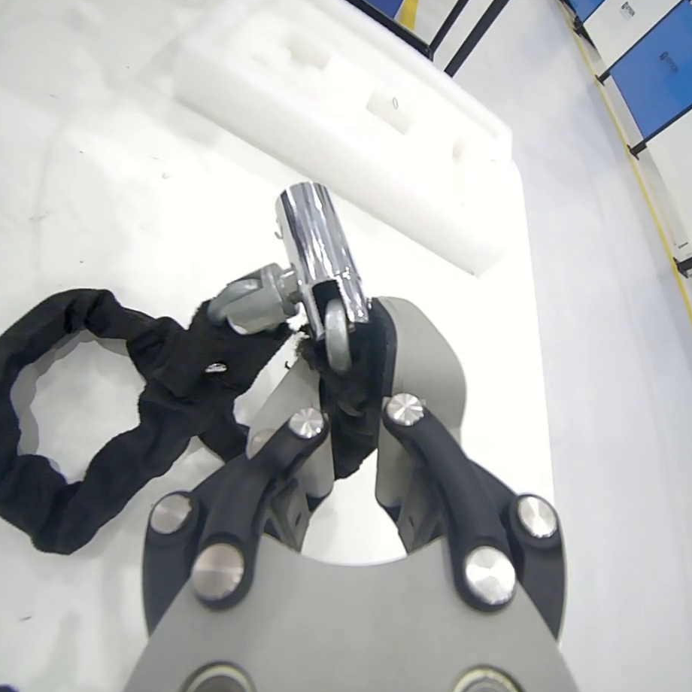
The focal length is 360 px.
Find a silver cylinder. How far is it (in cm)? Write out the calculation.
Location: (315, 241)
Edges: (293, 267), (348, 247)
Size in the image = √((348 − 293)² + (267 − 247)²) = 59 px
Physical size ≈ 1.7 cm
Distance from the camera = focal length × physical size / size in the image = 360 × 1.7 / 59 = 10.4 cm
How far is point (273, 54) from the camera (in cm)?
28.4
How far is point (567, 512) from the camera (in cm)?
113.2
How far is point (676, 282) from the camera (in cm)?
241.6
